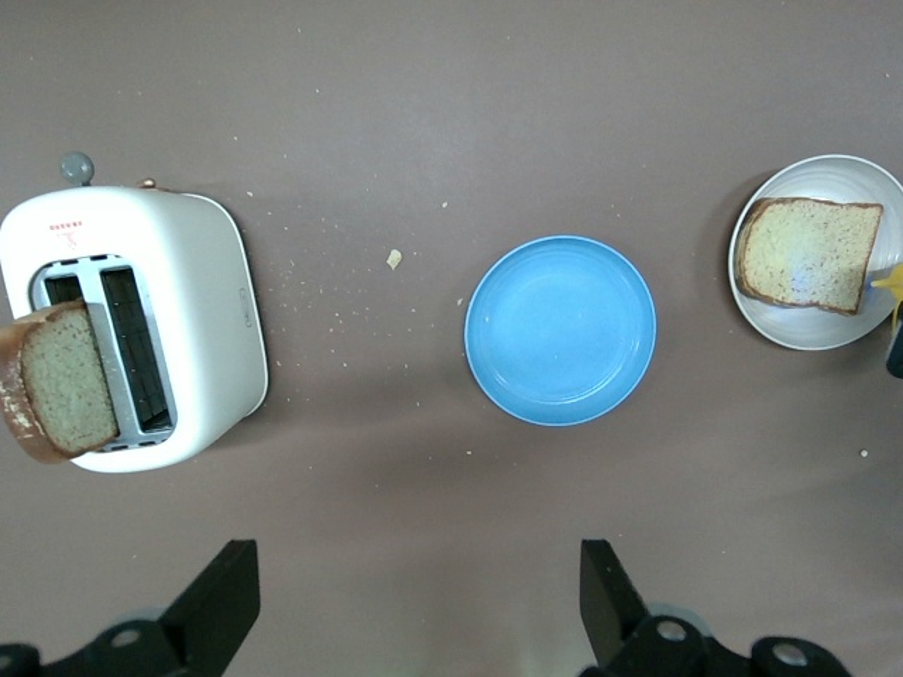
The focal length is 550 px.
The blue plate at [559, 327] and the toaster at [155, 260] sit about 0.38 meters from each other.
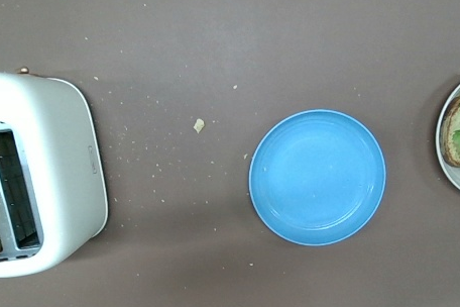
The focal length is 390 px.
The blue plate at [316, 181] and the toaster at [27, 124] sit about 0.38 meters from each other.
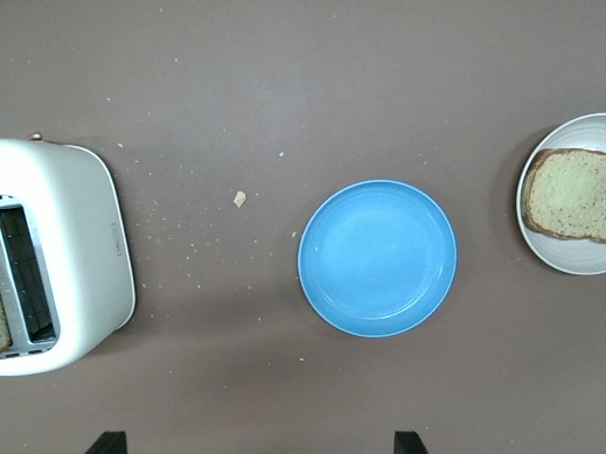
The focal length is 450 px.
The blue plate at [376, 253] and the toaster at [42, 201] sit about 0.38 meters from each other.
